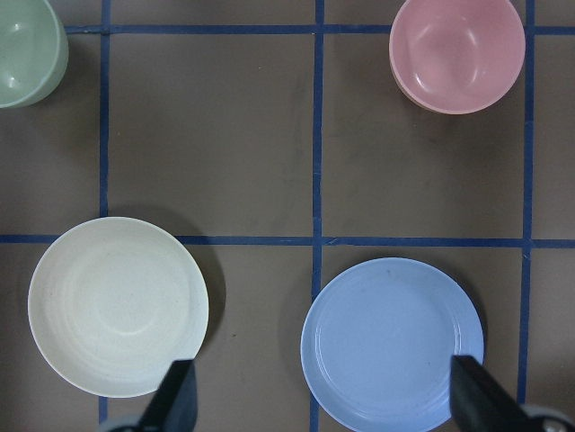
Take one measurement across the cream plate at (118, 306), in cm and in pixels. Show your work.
Real size: about 20.4 cm
Edges: (48, 363), (185, 248)
Size in the image = sqrt((185 - 48)^2 + (363 - 248)^2) = 179 px
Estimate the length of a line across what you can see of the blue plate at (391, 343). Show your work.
Real size: about 20.3 cm
Edges: (300, 344), (484, 344)
Size in the image = 484 - 300 = 184 px
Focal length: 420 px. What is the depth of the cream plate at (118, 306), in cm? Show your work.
Depth = focal length * real size / size in the image = 420 * 20.4 / 179 = 47.9 cm
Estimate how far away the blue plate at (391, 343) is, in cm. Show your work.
Depth = focal length * real size / size in the image = 420 * 20.3 / 184 = 46.3 cm
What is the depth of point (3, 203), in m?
0.487
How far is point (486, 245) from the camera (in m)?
0.479
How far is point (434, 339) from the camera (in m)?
0.479
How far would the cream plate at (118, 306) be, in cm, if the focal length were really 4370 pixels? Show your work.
Depth = focal length * real size / size in the image = 4370 * 20.4 / 179 = 498.0 cm
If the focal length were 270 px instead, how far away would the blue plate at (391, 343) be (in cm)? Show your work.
Depth = focal length * real size / size in the image = 270 * 20.3 / 184 = 29.8 cm
